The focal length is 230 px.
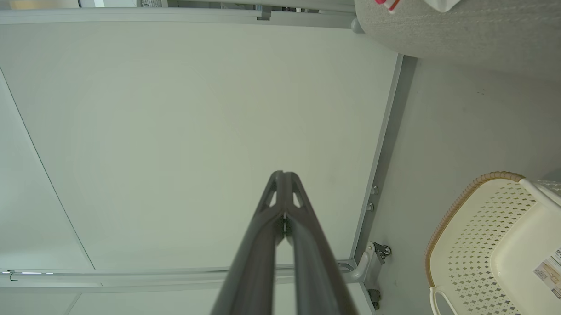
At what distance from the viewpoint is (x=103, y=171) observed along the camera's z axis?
0.76m

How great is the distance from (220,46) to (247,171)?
411mm

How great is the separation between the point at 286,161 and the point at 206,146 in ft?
0.92

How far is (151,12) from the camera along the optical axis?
576mm

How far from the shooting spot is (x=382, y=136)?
77.9 centimetres

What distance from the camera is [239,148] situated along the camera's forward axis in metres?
0.76

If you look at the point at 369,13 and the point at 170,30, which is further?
the point at 170,30

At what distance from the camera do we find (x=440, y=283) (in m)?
0.43

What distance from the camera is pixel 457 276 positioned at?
17.32 inches

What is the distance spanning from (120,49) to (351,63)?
659mm

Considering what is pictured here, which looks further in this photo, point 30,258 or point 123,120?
point 30,258

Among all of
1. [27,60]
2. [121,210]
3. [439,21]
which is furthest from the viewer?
[121,210]

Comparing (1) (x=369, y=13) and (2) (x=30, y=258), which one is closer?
(1) (x=369, y=13)

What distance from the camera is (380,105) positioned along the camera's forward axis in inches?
28.81

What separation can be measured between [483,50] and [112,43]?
31.17 inches

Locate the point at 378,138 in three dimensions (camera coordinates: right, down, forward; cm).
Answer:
(33.9, -6.5, 78.4)

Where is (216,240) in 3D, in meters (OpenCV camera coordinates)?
(-0.267, 0.351, 0.936)

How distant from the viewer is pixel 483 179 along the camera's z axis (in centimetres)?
33.2

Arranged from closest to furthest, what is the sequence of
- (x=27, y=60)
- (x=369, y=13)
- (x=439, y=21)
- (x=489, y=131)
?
(x=439, y=21) → (x=369, y=13) → (x=489, y=131) → (x=27, y=60)

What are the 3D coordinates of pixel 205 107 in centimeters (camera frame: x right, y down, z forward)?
(-23.2, -15.6, 69.7)

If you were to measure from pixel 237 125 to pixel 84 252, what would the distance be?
0.88 m

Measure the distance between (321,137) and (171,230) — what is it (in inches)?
27.21

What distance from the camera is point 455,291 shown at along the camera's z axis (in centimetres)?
42.5
